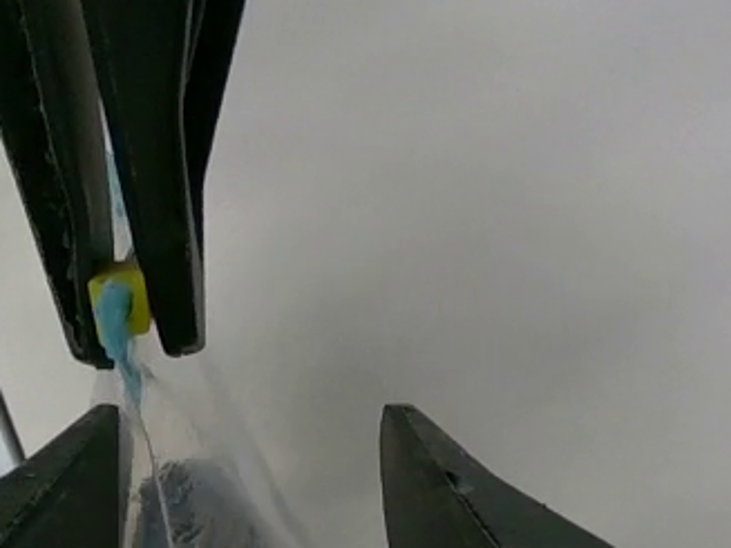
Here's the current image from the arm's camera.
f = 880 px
Input: Depth estimate for the surface at (x=475, y=388), please.
a) 0.195 metres
b) 0.414 metres
c) 0.879 metres
Output: b
Input: I need to know if the surface at (x=604, y=206) is closer than 0.72 metres to the camera.
a) No
b) Yes
Output: b
Input: How far does the camera sit from the surface at (x=506, y=5)?
a) 0.487 metres
b) 0.910 metres
c) 3.181 metres
d) 1.701 metres
Output: a
Input: Where along the depth axis is the surface at (x=631, y=213), counting from the camera?
a) 0.444 metres
b) 1.592 metres
c) 0.841 metres
Output: a
Input: What is the depth value of the surface at (x=407, y=193)?
a) 0.448 metres
b) 0.788 metres
Output: a
Input: Depth reading at the surface at (x=548, y=421)?
a) 0.873 metres
b) 0.409 metres
Output: b
Input: Taking depth into account, what's the distance between the surface at (x=631, y=213) and the surface at (x=407, y=193)?
a) 0.187 metres
b) 0.109 metres
Output: b
Input: Depth of the surface at (x=600, y=289) from the viewer?
a) 0.709 metres
b) 0.261 metres
c) 0.430 metres
Output: c
